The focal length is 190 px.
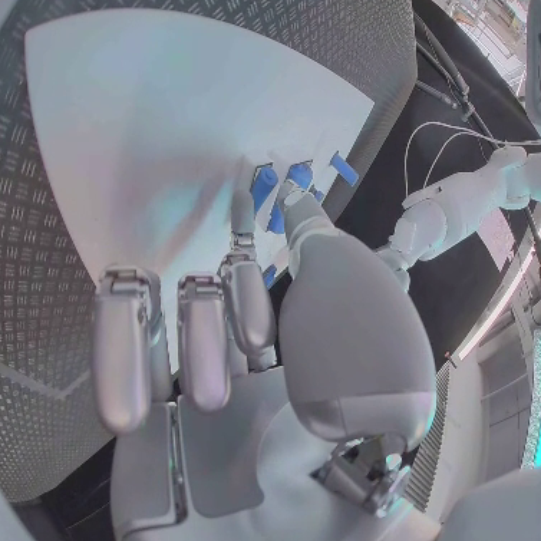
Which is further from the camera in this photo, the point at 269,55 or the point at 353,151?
the point at 353,151

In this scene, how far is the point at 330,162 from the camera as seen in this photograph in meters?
0.25

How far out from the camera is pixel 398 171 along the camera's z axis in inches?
24.83

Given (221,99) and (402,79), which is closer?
(221,99)

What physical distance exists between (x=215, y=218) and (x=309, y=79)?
11.5cm

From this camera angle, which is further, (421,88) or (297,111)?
(421,88)

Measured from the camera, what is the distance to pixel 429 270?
0.84m

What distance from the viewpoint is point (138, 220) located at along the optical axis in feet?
0.30

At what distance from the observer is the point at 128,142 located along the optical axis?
0.06m

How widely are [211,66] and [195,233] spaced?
0.303ft

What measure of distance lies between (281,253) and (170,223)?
27.6 cm

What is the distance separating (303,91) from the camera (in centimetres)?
12.3

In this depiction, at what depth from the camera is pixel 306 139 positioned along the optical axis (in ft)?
0.57

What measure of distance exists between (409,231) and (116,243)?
0.40m

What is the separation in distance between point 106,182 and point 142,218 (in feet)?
0.10

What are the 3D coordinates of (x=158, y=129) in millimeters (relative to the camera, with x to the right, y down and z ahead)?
(-51, -50, 70)

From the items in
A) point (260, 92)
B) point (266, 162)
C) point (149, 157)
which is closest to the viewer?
point (149, 157)

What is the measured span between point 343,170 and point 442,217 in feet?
0.72

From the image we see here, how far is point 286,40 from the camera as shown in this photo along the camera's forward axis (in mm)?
85

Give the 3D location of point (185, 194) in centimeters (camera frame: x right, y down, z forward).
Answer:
(-5.2, -3.6, 10.8)

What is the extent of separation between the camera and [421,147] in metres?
0.54

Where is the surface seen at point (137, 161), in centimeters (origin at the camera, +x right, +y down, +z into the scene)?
(-6.2, -3.9, 7.1)

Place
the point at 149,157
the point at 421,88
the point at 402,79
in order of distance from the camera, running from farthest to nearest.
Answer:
the point at 421,88 → the point at 402,79 → the point at 149,157
